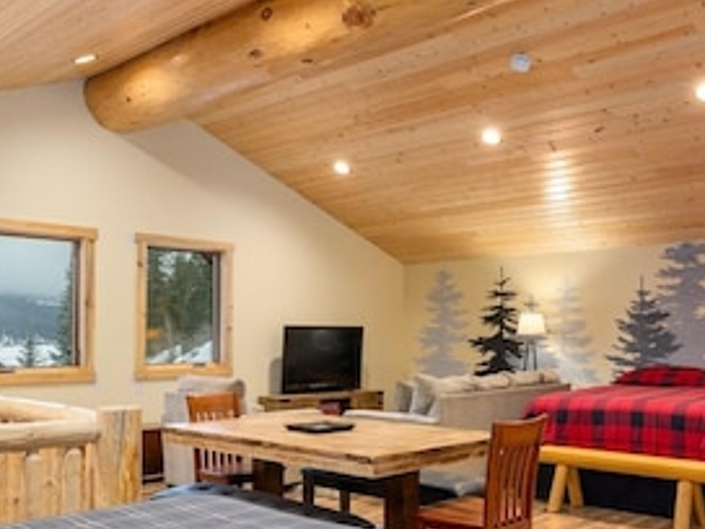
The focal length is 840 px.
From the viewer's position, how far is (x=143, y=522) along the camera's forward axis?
238 centimetres

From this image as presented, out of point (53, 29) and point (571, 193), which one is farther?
point (571, 193)

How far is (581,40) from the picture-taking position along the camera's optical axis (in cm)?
518

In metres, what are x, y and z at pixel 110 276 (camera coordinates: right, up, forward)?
(-1.96, -0.11, 7.02)

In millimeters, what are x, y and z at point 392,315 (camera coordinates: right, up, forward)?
(456, -575, 9331)

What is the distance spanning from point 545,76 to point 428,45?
79 centimetres

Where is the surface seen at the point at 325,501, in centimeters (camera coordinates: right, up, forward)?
(-19, -171, 595)

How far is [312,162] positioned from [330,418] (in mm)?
3861

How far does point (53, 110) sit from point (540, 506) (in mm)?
4698

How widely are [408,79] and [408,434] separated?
310cm

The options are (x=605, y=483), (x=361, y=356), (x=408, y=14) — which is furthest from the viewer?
(x=361, y=356)

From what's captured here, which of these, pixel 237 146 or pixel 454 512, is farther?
pixel 237 146

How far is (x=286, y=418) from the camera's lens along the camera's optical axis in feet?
14.1

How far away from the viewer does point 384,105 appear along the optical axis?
21.2 ft

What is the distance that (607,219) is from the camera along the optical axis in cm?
730

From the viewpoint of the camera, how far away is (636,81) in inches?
212

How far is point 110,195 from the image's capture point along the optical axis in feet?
23.1

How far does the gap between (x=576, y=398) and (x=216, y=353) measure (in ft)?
11.2

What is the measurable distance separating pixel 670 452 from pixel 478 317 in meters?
3.62

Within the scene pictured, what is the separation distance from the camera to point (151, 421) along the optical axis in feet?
23.3

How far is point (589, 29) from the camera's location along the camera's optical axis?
5.08m

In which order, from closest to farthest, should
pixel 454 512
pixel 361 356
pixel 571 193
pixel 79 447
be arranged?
pixel 79 447 → pixel 454 512 → pixel 571 193 → pixel 361 356

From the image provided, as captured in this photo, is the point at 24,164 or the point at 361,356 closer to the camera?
the point at 24,164
